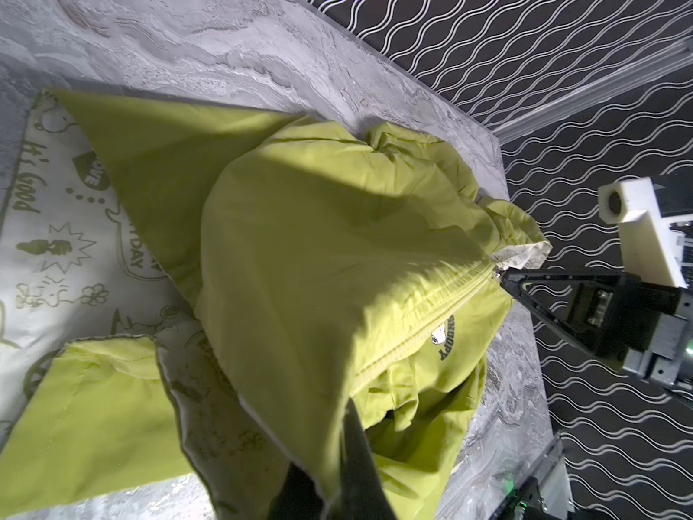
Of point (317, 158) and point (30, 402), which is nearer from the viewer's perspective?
point (30, 402)

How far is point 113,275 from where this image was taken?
0.207m

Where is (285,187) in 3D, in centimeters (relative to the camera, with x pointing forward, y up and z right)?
(25.8, 6.1, -5.5)

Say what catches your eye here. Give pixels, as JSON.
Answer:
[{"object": "zipper", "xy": [403, 347]}]

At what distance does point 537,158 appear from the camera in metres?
0.786

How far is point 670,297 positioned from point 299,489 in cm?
27.9

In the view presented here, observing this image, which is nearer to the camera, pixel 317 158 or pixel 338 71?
pixel 317 158

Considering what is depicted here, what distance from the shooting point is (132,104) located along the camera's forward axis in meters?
0.215

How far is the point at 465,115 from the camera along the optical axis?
2.237 ft

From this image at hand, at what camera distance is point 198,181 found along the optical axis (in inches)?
9.42

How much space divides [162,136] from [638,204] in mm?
381

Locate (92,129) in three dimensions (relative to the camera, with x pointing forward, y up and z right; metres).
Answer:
(0.190, 0.084, -0.175)

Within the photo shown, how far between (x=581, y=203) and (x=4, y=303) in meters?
0.959

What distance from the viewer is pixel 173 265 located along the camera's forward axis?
0.220 metres

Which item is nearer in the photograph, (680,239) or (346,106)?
(680,239)

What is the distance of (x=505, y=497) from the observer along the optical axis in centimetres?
52.8

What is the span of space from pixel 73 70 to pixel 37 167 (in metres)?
0.077

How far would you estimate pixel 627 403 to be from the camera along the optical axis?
648mm
